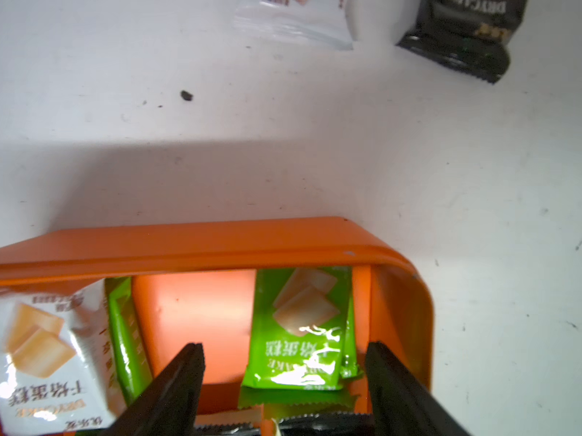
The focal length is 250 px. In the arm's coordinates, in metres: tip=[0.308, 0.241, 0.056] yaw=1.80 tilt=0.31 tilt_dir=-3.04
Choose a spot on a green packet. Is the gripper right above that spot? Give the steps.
Green packet: pixel (295, 328)
Where the gripper would land: (281, 321)
Offset right in the image ~ 0.007 m
Offset up in the image ~ -0.003 m
Image right, in the arm's axes = (cos(yaw), sin(yaw)) = (cos(1.80), sin(1.80)) = (-0.227, 0.974)
Image up, in the arm's axes = (-sin(yaw), cos(yaw)) = (-0.974, -0.227)
Move = offset right * image right + offset up * image up = 0.007 * (-0.227, 0.974) + (-0.003) * (-0.974, -0.227) = (0.001, 0.007) m
Goal = tip + move = (0.308, 0.241) + (0.001, 0.007) = (0.309, 0.248) m
Length of the move = sqrt(0.001**2 + 0.007**2) = 0.007 m
Lined up (within 0.02 m)? 0.007 < 0.02, so yes
